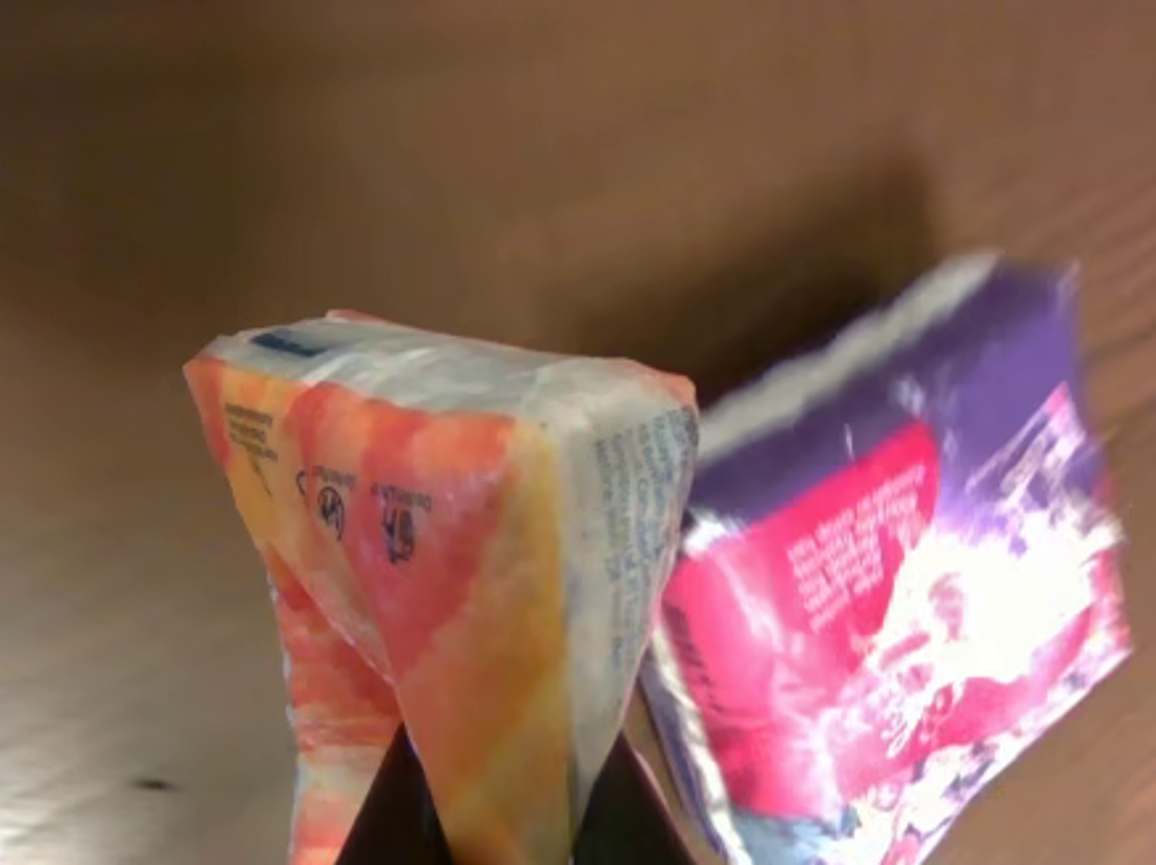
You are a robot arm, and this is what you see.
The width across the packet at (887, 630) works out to 14.1 centimetres.
